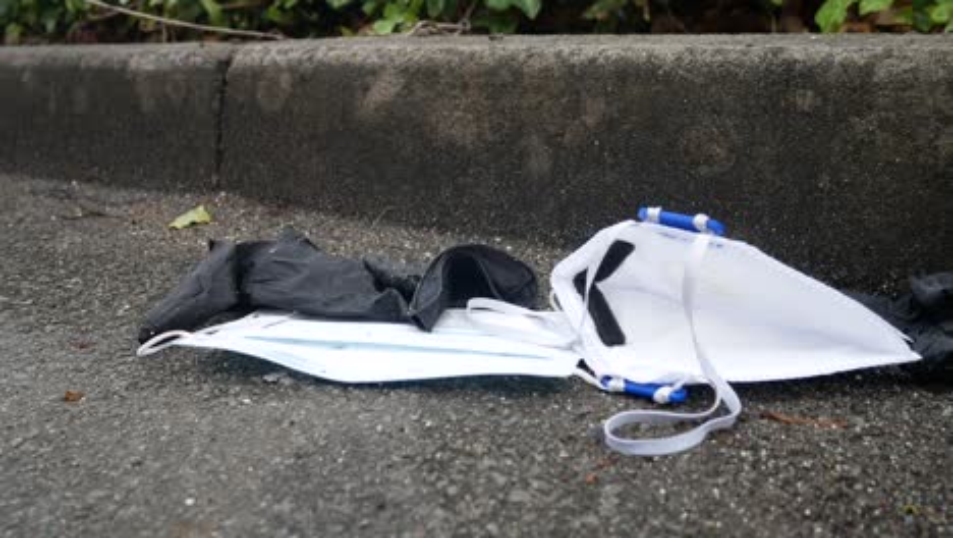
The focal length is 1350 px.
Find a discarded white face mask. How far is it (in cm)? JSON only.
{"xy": [381, 347], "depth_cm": 57.0}
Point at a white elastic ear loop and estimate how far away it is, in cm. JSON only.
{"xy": [670, 416], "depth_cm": 51.8}
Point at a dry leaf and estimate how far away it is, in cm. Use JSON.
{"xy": [805, 420], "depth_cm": 52.0}
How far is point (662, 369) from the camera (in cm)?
54.7
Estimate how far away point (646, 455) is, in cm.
49.5
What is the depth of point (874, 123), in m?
0.606
